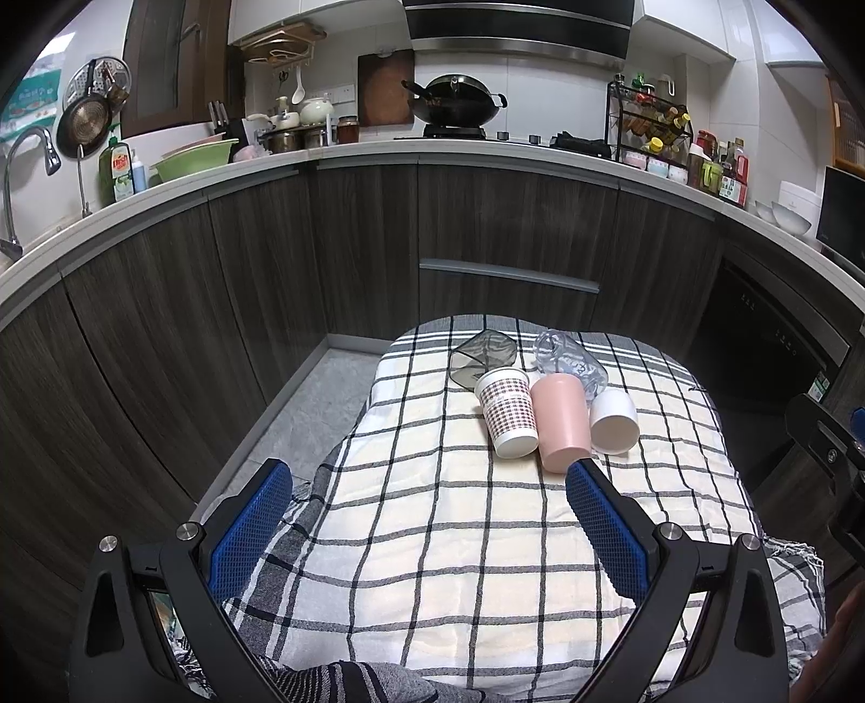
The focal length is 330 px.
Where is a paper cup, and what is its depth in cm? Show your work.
Position in the image: (503, 389)
Opposite edges: (498, 369), (514, 457)
Size in the image = √((514 − 498)² + (457 − 369)²) = 89 px
Actual size ≈ 10.8 cm
Distance from the camera = focal length × actual size ÷ size in the image = 330 × 10.8 ÷ 89 = 40.0 cm
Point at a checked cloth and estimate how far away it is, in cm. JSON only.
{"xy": [439, 557], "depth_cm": 28.3}
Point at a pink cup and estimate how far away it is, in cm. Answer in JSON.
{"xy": [557, 396], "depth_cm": 37.6}
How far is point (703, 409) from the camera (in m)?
0.427
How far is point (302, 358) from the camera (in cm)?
116.9
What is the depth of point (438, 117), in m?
0.923
